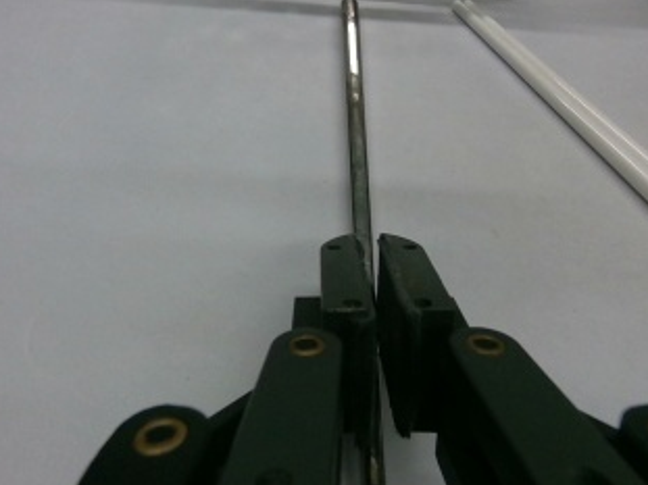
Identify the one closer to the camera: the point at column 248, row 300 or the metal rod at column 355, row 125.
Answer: The nearer one is the point at column 248, row 300.
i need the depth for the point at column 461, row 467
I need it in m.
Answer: It's 0.068 m away.
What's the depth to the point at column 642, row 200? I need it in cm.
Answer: Maybe 13.4 cm.
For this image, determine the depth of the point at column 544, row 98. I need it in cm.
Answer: About 15.8 cm.
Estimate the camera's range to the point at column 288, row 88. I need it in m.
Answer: Roughly 0.153 m.
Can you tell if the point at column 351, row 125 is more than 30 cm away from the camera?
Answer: No.
